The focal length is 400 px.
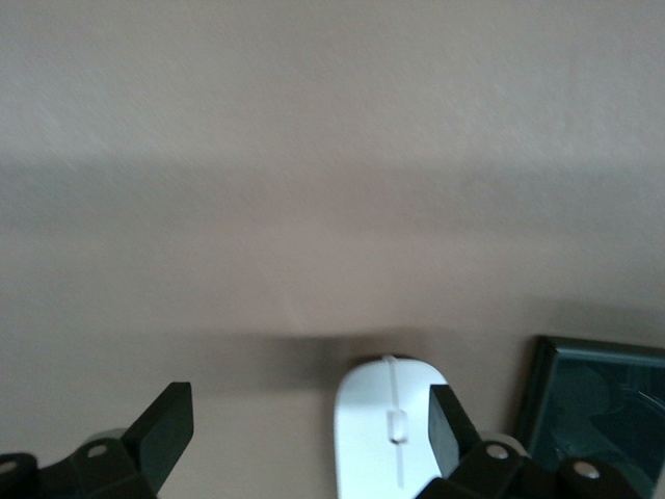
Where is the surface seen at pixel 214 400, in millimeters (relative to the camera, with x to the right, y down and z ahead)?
(-60, 73, 199)

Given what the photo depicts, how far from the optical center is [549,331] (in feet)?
0.644

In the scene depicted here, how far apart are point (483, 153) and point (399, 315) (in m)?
0.083

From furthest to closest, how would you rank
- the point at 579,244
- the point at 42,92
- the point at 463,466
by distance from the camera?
the point at 579,244, the point at 42,92, the point at 463,466

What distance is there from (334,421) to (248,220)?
11.0 centimetres

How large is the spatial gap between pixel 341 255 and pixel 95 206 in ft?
0.364

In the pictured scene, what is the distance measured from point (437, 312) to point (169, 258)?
127 mm

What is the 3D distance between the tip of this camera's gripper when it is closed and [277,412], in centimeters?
4.6

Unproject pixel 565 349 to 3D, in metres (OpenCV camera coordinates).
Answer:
(0.105, 0.044, 0.182)

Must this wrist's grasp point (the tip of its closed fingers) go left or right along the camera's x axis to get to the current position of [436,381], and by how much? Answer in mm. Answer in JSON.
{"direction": "right", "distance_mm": 57}

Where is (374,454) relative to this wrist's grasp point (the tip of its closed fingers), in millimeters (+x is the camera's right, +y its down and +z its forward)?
(28, 30, 20)

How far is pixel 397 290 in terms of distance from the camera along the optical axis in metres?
0.189

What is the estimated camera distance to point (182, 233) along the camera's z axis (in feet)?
0.590

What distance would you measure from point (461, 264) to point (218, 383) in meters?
0.130

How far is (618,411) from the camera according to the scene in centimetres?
18.9

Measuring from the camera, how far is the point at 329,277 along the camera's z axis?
187 mm

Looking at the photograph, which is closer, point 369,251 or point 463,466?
point 463,466

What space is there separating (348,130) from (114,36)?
0.333 ft

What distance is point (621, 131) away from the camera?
176 millimetres

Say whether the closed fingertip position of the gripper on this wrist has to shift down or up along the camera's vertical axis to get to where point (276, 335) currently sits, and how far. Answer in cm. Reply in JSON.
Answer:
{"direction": "up", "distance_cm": 2.3}

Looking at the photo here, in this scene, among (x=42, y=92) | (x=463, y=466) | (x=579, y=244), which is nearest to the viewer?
(x=463, y=466)

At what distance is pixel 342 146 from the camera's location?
0.174 meters

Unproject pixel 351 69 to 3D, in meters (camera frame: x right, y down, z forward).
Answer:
(0.007, -0.077, 0.167)

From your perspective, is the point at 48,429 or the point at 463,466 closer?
the point at 463,466

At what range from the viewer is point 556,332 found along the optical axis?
19.7 centimetres

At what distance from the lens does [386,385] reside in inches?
7.21

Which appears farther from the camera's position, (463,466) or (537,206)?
(537,206)
